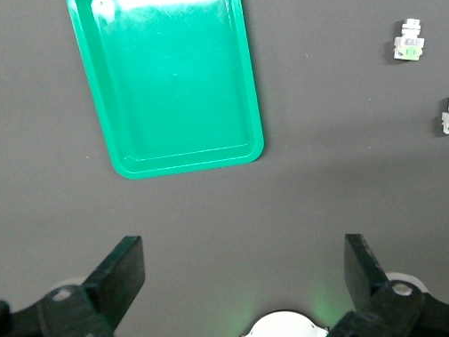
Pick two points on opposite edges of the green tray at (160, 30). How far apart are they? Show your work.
Physical span ≈ 25.9 cm
Opposite edges: (89, 82), (249, 55)
Span in the image = √((249 − 89)² + (82 − 55)²) = 162 px
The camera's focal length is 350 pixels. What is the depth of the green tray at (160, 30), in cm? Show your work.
Depth = focal length × physical span / span in the image = 350 × 25.9 / 162 = 56.0 cm
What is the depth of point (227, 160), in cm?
58.2
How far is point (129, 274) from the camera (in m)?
0.137
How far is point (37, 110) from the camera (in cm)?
59.2
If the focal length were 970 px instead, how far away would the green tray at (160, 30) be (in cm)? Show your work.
Depth = focal length × physical span / span in the image = 970 × 25.9 / 162 = 155.1 cm
